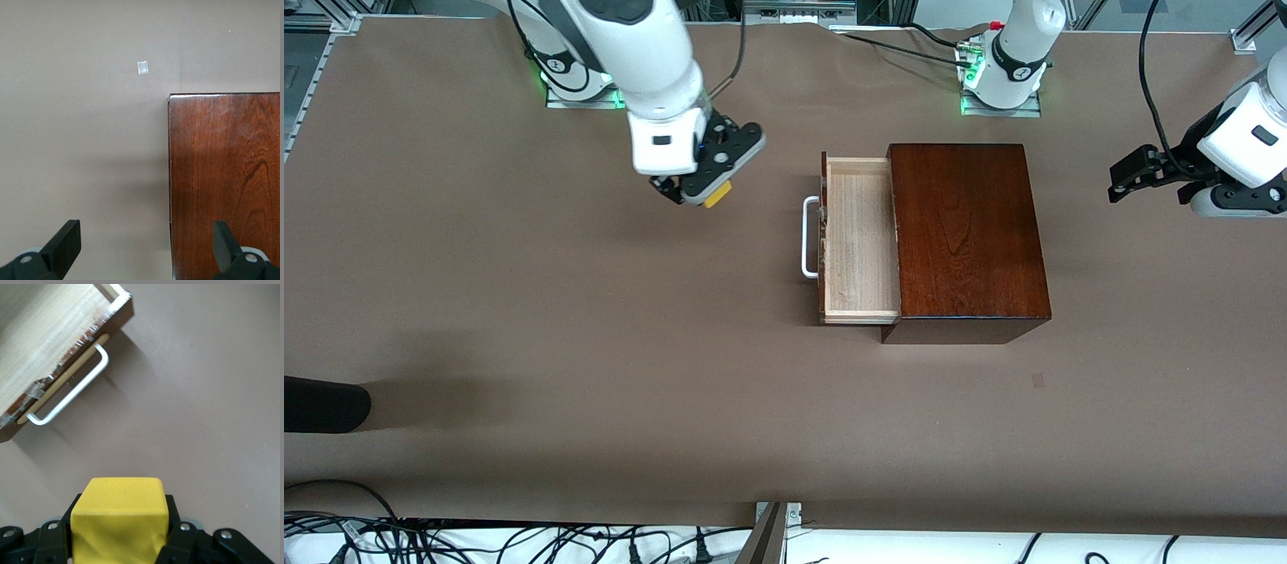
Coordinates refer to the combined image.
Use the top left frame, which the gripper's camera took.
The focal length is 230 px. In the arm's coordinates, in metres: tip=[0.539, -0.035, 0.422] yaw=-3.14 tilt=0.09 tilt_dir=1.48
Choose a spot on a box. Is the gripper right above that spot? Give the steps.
Box: pixel (244, 181)
Going straight down, the gripper lands at: (159, 136)
Offset right in the image ~ 0.150 m
Offset up in the image ~ -0.048 m
Image right, in the arm's axes = (cos(yaw), sin(yaw)) = (cos(-3.14), sin(-3.14)) = (-1.000, -0.002)
Image up, in the arm's axes = (-sin(yaw), cos(yaw)) = (0.002, -1.000)
Move = offset right * image right + offset up * image up = 0.150 * (-1.000, -0.002) + (-0.048) * (0.002, -1.000) = (-0.150, 0.048) m
New position = tip + move = (0.539, -0.035) + (-0.150, 0.048) = (0.389, 0.013) m
Distance to move = sqrt((-0.150)**2 + 0.048**2) = 0.157 m
Lined up (within 0.02 m)? 0.157 >= 0.02, so no
